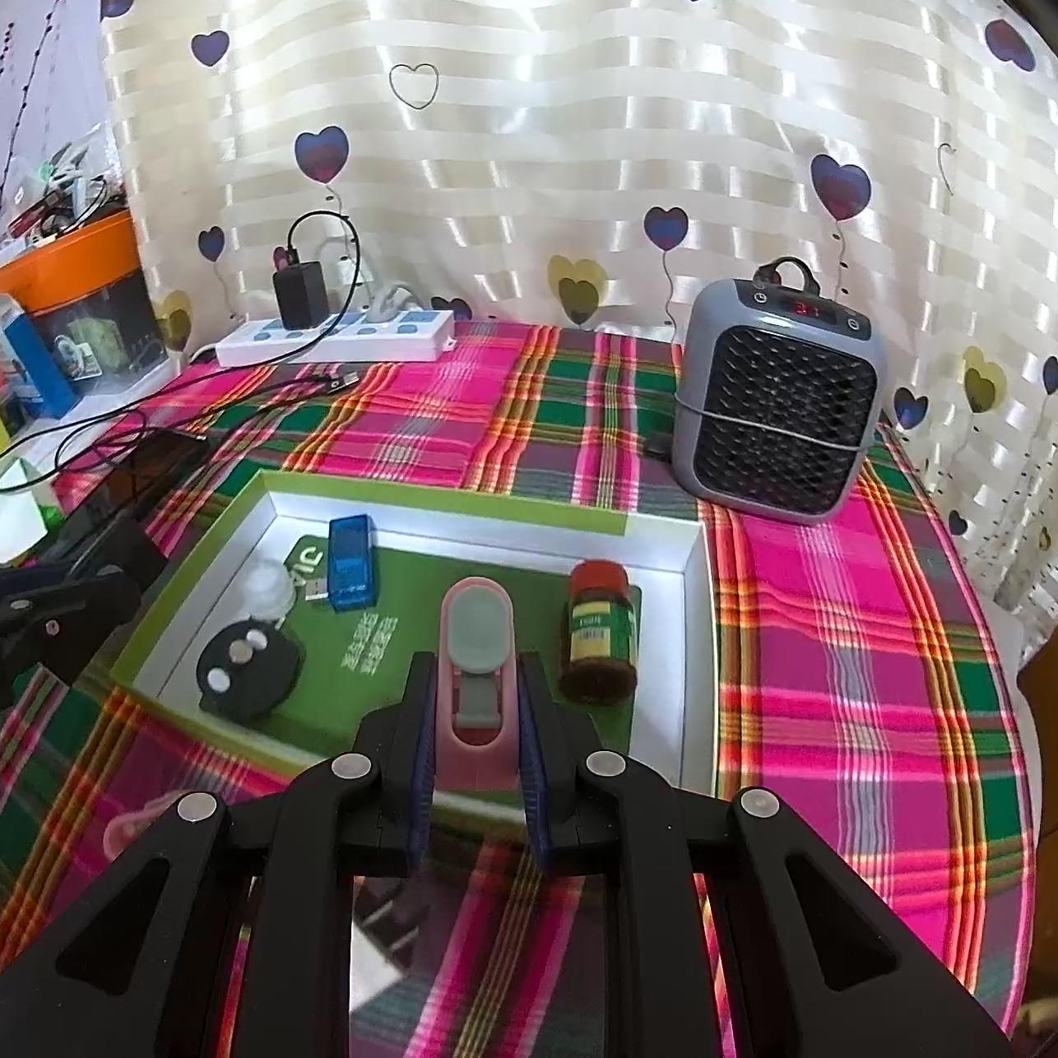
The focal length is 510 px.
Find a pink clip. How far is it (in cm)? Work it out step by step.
Location: (475, 651)
Edges: (437, 684), (517, 684)
Apparent size = 517 − 437 = 80 px
Actual size ≈ 1.8 cm
Distance from the camera = focal length × actual size / apparent size = 510 × 1.8 / 80 = 11.5 cm
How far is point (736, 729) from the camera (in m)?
0.18
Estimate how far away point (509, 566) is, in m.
0.25
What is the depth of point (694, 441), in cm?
25.4
